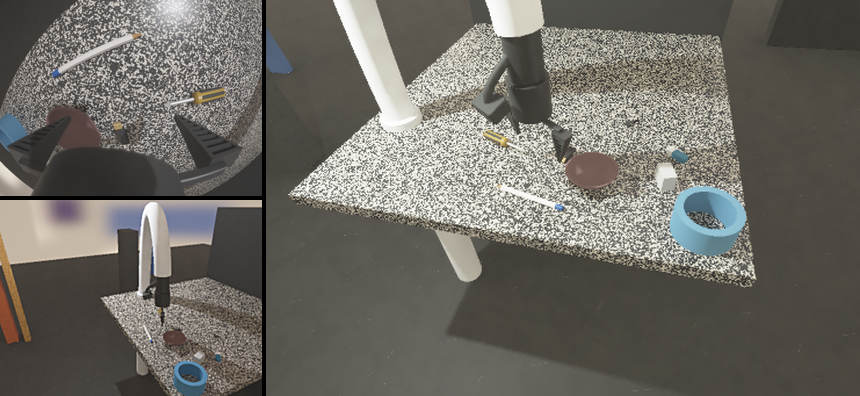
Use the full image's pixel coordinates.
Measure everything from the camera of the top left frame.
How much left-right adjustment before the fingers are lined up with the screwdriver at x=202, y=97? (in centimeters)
right: 11.5 cm
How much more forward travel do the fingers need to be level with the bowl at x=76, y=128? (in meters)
0.056 m
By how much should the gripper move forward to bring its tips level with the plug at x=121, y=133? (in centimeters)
5.1 cm
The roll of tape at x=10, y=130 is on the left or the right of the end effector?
left
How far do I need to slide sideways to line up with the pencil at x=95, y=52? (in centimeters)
left: 3.3 cm
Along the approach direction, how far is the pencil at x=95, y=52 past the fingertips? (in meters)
0.046 m
